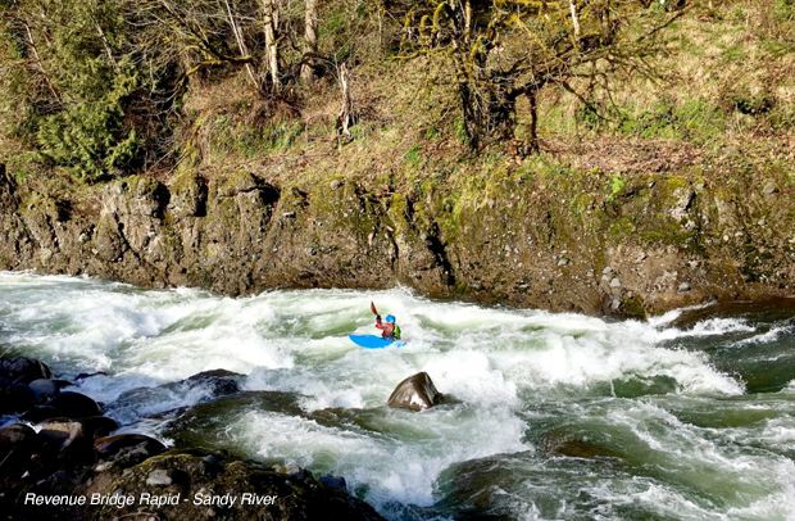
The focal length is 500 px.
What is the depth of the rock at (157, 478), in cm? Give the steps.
Endpoints: (146, 479), (172, 479)
Physical size ≈ 18.9 cm
Apparent size = 172 - 146 = 26 px
Distance = focal length · physical size / apparent size = 500 · 18.9 / 26 = 363.5 cm
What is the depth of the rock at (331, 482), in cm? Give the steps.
Endpoints: (319, 477), (346, 484)
Physical size ≈ 26.0 cm
Apparent size = √((346 - 319)² + (484 - 477)²) = 28 px
Distance = focal length · physical size / apparent size = 500 · 26.0 / 28 = 464.3 cm
